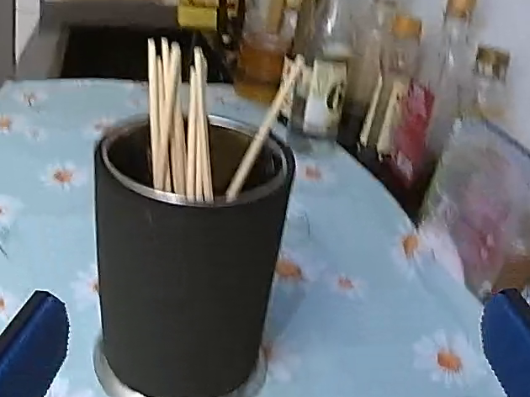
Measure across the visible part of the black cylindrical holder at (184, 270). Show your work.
Real size ≈ 9.6 cm
Edge pixels: (98, 269), (274, 269)
Apparent size = 274 - 98 = 176 px
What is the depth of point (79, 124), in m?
0.640
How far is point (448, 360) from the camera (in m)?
0.366
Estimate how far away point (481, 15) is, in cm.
51.9
